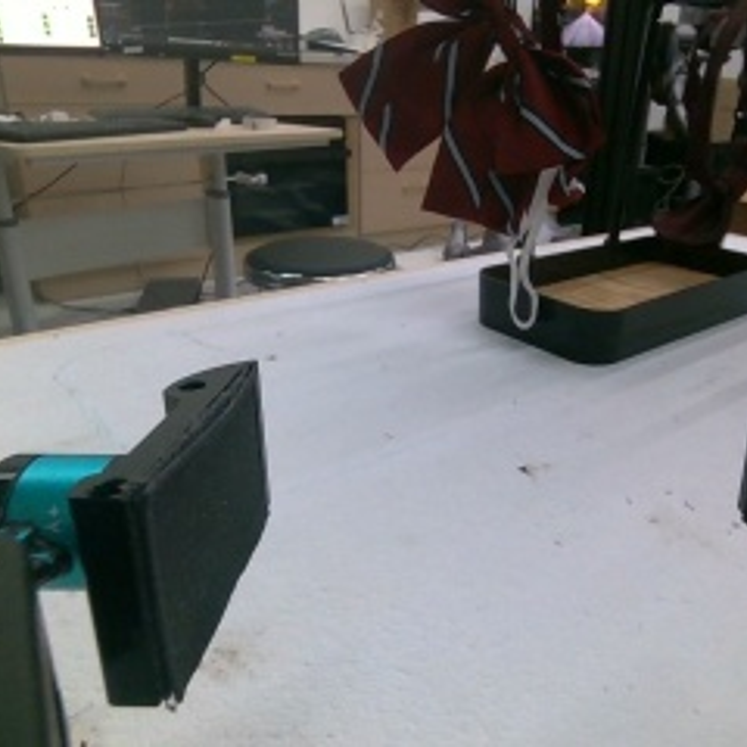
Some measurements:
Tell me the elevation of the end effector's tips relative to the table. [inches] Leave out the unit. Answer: 3.3
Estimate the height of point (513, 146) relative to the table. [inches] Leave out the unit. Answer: 4.1
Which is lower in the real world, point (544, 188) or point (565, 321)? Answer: point (565, 321)
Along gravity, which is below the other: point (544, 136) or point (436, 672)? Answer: point (436, 672)
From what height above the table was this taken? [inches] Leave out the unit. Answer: 5.4
